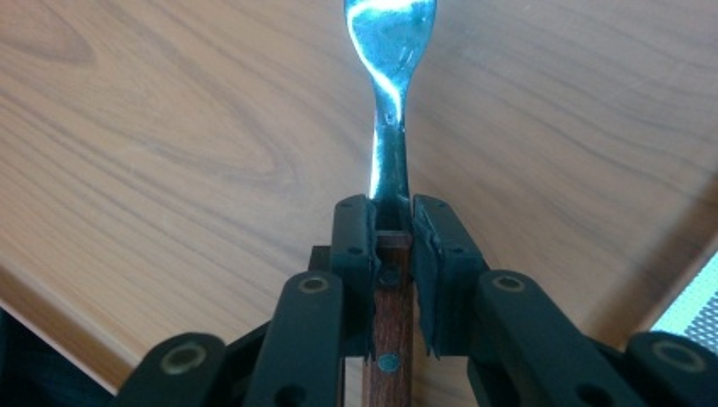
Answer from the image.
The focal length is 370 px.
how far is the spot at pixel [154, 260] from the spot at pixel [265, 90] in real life 8.9 cm
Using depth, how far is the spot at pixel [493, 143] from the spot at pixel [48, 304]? 21.1 cm
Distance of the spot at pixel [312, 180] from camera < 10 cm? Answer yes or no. No
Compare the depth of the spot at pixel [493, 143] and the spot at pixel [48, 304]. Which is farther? The spot at pixel [48, 304]
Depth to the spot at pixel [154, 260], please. 16.0 cm
